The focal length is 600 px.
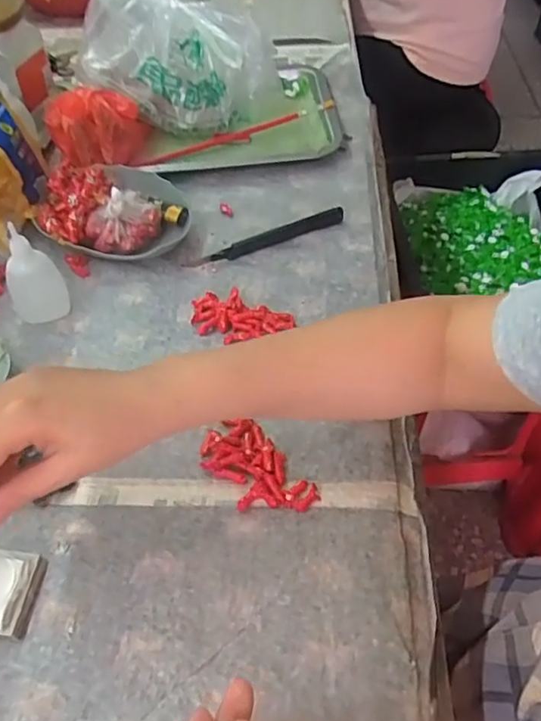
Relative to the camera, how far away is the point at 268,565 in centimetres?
37.7

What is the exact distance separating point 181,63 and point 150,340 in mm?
337

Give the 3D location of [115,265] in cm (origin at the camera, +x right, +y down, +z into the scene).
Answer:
(-14.6, -8.9, 55.4)

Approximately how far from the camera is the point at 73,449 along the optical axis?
1.008ft

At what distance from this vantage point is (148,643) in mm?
349

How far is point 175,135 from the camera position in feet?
2.21

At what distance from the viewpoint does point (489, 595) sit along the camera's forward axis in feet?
1.48

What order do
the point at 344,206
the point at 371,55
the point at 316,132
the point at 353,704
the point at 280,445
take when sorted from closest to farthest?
the point at 353,704 < the point at 280,445 < the point at 344,206 < the point at 316,132 < the point at 371,55

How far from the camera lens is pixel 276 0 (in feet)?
3.28

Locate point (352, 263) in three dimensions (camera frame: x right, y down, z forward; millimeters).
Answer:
(75, -89, 553)

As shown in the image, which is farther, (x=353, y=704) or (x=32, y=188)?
(x=32, y=188)

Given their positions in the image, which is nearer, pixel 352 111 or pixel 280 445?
pixel 280 445

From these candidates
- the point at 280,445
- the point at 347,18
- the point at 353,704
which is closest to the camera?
the point at 353,704

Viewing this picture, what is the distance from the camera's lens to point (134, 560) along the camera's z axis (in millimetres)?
380

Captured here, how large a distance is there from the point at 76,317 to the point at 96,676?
11.57 inches

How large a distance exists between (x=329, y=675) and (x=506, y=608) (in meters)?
0.17

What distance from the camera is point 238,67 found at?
0.64m

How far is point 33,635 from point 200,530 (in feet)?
0.38

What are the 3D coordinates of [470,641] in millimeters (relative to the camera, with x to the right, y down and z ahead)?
(138, 195, 418)

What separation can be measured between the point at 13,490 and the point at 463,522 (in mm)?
991

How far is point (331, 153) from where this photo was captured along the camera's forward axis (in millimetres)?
647

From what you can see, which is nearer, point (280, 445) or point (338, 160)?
point (280, 445)

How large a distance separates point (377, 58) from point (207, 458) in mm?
893
